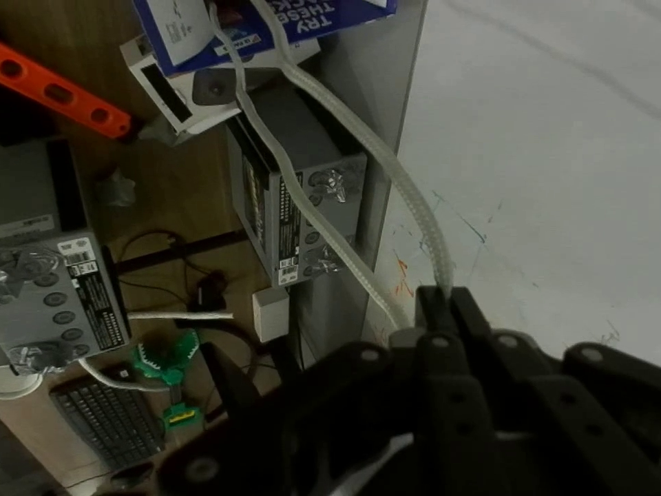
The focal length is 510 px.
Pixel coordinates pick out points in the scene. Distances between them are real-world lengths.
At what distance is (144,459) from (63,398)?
1.351 ft

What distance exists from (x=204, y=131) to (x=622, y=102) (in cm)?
60.1

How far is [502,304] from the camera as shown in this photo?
1.802 feet

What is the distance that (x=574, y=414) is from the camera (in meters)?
0.090

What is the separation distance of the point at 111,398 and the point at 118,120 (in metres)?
0.697

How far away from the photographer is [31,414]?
1087 millimetres

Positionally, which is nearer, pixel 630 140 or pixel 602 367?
pixel 602 367

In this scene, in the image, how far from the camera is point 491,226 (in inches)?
20.91

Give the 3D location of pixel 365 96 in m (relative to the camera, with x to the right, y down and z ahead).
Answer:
(0.049, -0.212, 0.703)

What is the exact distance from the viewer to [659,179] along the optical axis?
34.7cm

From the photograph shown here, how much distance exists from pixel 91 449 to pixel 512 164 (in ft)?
4.022

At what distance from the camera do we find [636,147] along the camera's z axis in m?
0.356

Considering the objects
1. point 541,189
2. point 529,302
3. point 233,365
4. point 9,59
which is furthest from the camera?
point 233,365

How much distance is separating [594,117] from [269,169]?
38.6cm

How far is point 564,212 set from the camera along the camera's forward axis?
43.3 cm

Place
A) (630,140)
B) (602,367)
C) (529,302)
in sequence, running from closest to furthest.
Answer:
1. (602,367)
2. (630,140)
3. (529,302)

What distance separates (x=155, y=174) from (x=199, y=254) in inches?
8.10

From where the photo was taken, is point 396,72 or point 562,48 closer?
point 562,48

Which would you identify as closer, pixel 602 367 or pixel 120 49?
pixel 602 367

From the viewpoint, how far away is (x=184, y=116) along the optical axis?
69.9cm

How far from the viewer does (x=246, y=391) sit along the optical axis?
0.845 m

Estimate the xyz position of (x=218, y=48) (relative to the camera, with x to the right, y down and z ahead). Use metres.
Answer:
(-0.106, -0.190, 0.488)

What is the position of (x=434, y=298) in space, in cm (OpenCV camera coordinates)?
(3.2, 1.6, 15.5)
